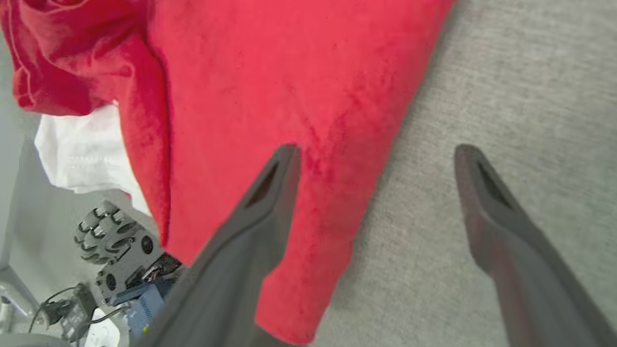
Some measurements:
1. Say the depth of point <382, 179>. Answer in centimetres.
15.3
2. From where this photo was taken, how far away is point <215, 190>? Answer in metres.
0.184
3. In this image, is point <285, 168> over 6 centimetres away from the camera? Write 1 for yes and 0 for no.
1
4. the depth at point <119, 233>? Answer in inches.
20.4
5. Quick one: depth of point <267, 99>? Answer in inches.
6.3
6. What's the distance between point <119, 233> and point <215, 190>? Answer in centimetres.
38.8
